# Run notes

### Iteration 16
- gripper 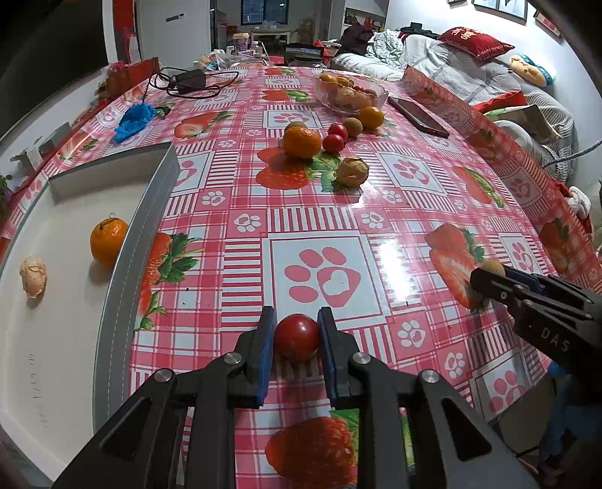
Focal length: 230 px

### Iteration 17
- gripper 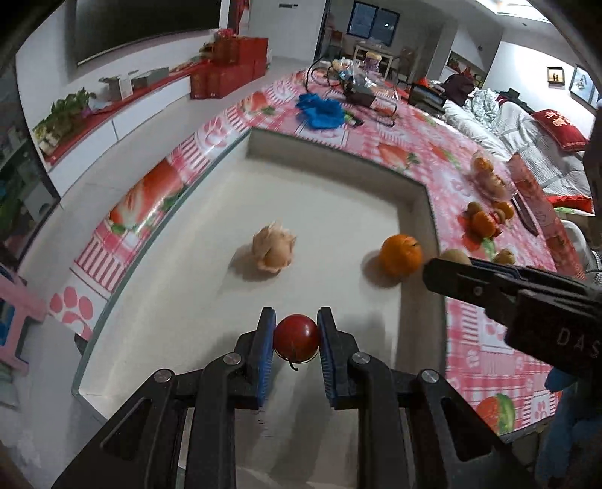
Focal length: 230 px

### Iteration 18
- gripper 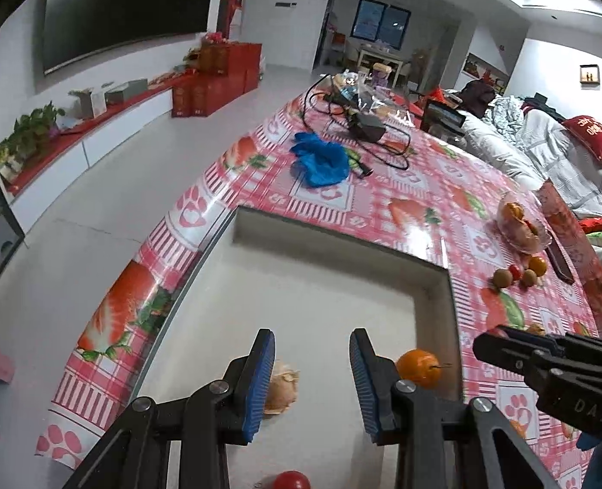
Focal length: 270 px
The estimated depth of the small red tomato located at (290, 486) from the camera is 9.8 centimetres.
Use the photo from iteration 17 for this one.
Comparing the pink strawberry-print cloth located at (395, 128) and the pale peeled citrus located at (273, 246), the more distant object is the pink strawberry-print cloth.
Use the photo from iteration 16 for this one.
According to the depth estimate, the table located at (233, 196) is 18.1 centimetres from the camera.
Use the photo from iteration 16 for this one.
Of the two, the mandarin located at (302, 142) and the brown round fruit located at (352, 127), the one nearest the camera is the mandarin.
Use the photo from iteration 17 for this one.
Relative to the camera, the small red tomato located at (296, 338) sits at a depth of 10.7 centimetres.
